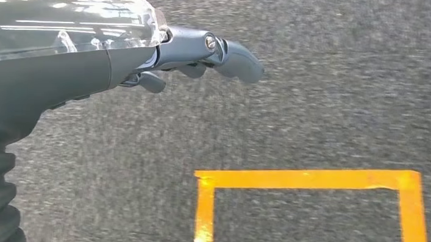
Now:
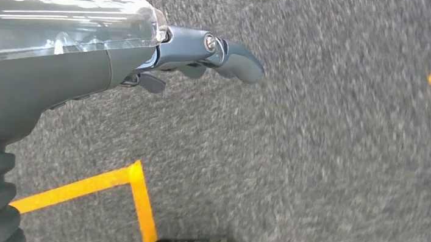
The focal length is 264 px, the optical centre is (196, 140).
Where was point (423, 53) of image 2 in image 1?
[385, 59]
